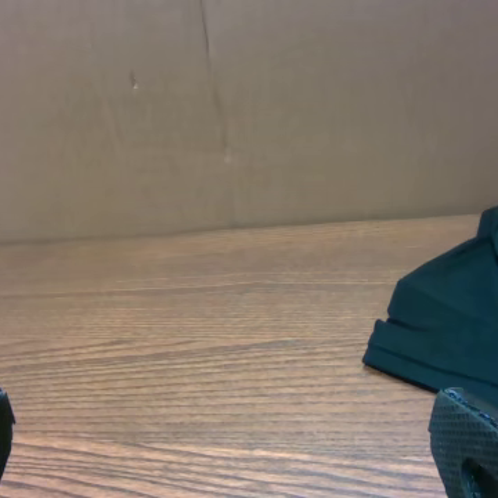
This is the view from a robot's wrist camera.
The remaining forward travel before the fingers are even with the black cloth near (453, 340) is 0.23 m.
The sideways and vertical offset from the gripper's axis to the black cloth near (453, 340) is 0.19 m right and 0.15 m down.
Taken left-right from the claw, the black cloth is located 0.19 m right.
